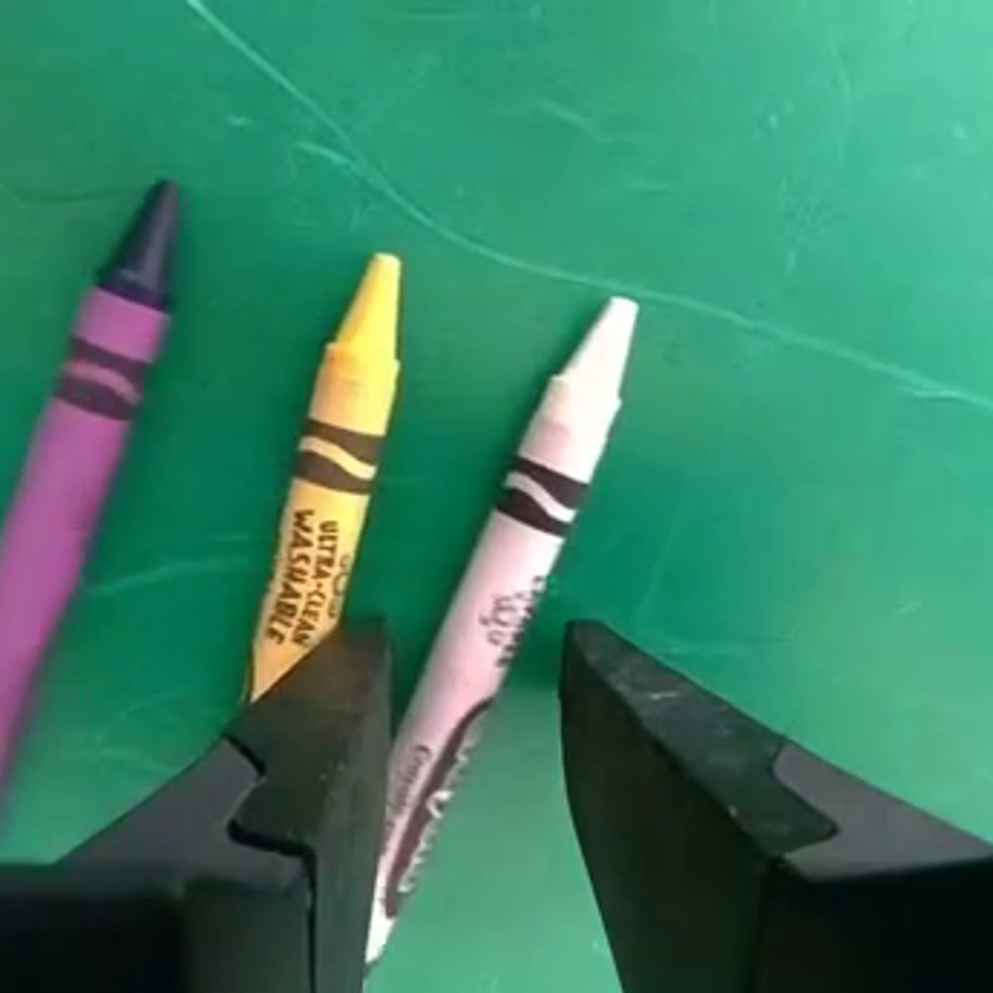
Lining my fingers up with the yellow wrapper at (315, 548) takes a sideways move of 2 cm to the left.
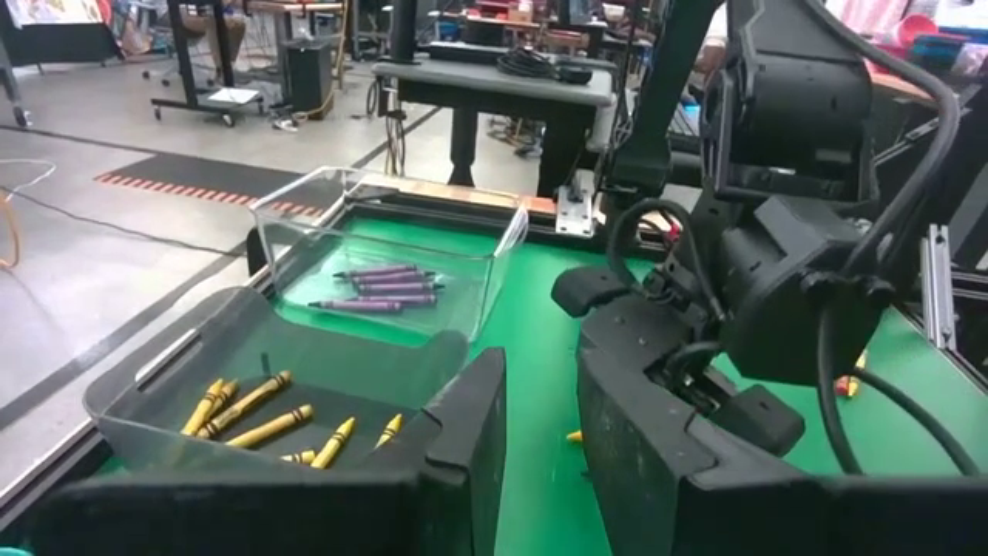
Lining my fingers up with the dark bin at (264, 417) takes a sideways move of 18 cm to the left.
